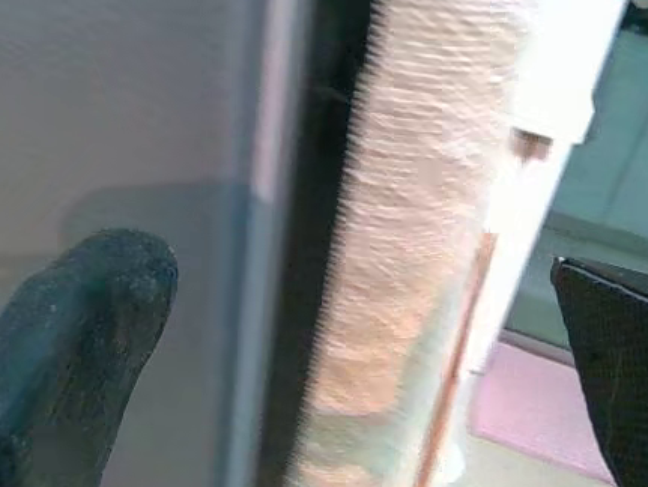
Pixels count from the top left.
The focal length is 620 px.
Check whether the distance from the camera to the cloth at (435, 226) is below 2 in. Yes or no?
no

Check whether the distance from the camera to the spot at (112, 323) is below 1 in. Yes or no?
no

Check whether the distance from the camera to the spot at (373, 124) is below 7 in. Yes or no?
yes

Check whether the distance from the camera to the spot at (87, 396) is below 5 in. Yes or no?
yes

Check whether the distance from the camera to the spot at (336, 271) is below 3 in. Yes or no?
no

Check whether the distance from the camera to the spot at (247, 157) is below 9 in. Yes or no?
yes

